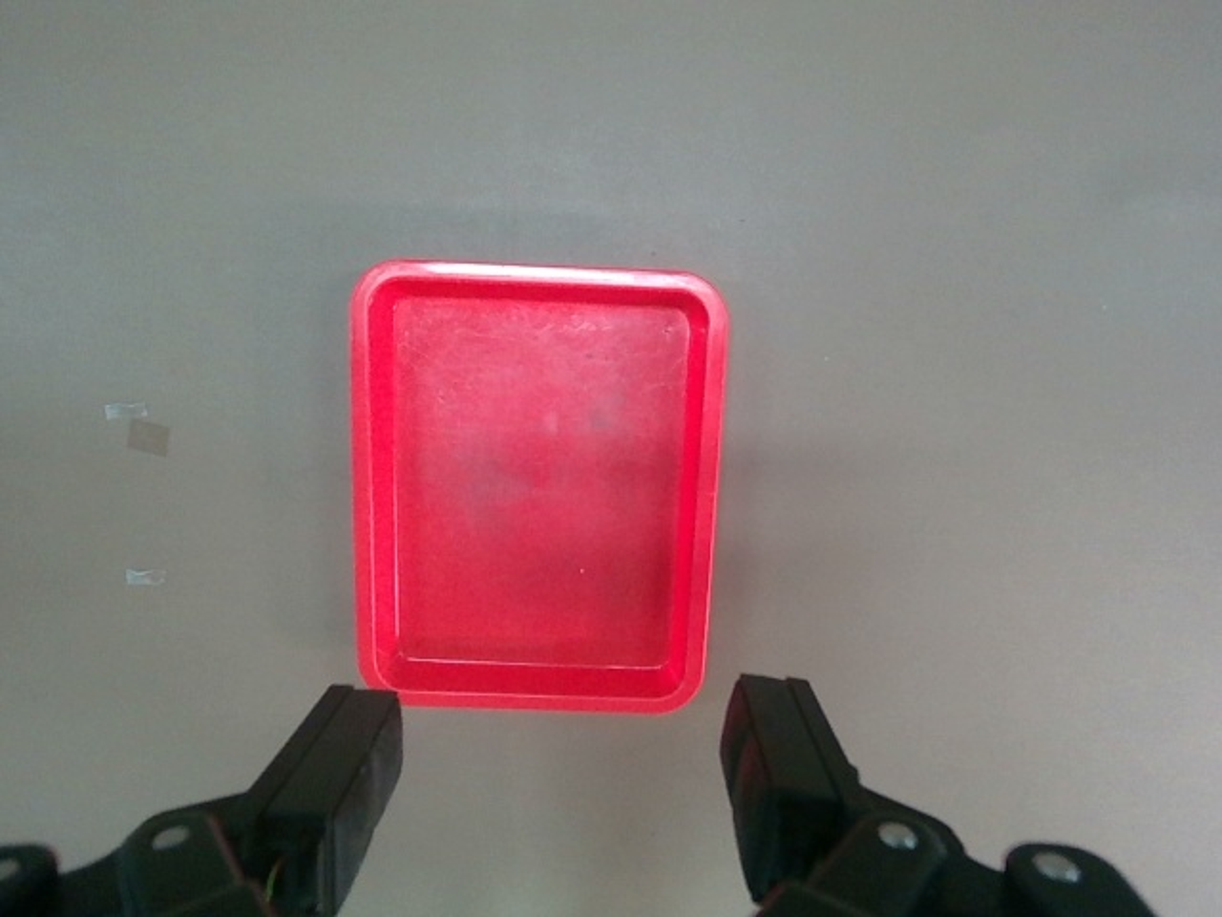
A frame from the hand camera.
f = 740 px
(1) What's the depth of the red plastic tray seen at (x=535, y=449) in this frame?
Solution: 55.9 centimetres
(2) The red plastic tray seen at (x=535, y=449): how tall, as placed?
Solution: 2.9 centimetres
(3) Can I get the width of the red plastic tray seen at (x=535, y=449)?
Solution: 26.2 centimetres
